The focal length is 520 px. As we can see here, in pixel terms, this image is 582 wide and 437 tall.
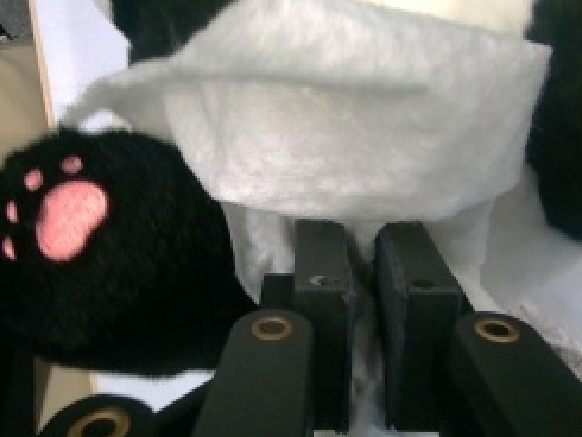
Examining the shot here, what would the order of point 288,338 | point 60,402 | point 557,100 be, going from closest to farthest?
1. point 288,338
2. point 557,100
3. point 60,402

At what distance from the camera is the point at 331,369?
0.08 meters

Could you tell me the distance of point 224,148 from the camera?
0.09m

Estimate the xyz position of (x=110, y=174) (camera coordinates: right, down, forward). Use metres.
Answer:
(-0.034, -0.008, 0.097)

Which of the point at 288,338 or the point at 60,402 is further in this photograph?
the point at 60,402

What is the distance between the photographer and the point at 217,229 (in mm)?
88

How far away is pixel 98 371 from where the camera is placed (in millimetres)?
103

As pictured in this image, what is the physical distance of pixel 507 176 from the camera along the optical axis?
92 millimetres

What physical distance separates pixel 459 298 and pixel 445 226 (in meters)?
0.03

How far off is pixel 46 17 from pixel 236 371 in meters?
0.24

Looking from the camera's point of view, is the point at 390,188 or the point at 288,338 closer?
the point at 288,338

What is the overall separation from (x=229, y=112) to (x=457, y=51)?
4.0 centimetres

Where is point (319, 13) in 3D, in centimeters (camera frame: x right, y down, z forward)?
(0.5, -3.3, 8.2)

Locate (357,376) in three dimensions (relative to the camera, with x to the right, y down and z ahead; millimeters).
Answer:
(11, 27, 88)

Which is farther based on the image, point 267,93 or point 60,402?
point 60,402

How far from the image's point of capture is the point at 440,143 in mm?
87

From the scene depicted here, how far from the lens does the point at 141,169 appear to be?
3.93 inches

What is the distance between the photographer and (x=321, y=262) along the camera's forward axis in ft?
0.27

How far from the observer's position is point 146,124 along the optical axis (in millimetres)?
97

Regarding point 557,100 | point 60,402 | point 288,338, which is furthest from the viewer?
point 60,402
